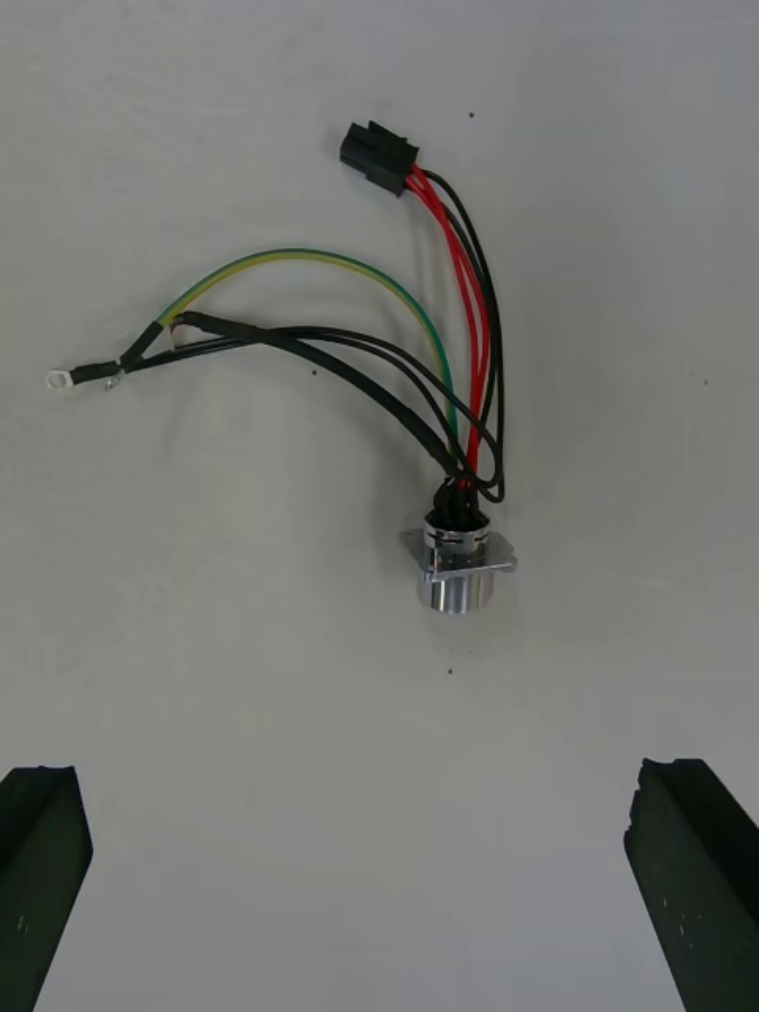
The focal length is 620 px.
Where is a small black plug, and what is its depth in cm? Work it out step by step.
Location: (386, 160)
Edge pixels: (346, 138), (408, 170)
Span in the image = √((408 − 346)² + (170 − 138)²) = 70 px
Actual span ≈ 2.3 cm
Distance from the camera = focal length × actual span ÷ span in the image = 620 × 2.3 ÷ 70 = 20.4 cm
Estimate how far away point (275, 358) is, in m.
0.214
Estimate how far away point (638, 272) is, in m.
0.219
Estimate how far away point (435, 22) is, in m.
0.214
